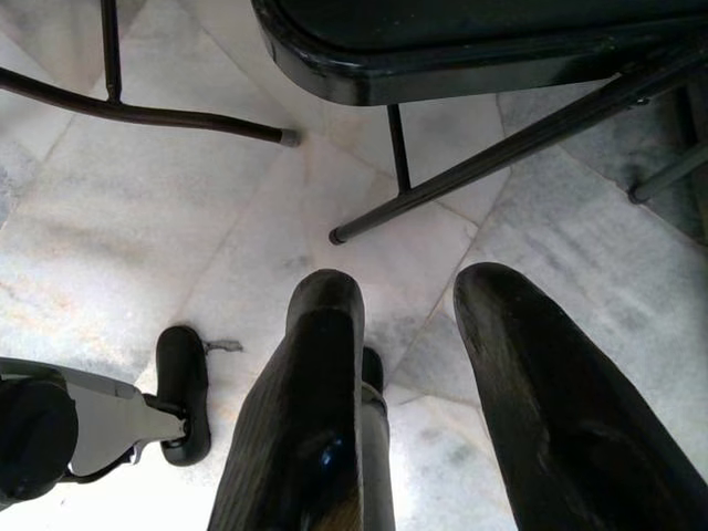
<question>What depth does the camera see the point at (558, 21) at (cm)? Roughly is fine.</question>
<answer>23 cm</answer>
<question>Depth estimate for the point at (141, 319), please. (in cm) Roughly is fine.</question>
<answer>67 cm</answer>
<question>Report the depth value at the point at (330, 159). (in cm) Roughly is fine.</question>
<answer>68 cm</answer>
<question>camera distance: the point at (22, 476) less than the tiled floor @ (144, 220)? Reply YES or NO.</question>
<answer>YES</answer>
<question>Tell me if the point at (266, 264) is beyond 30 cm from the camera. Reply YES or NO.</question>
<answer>YES</answer>
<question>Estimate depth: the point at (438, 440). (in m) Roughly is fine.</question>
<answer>0.63 m</answer>
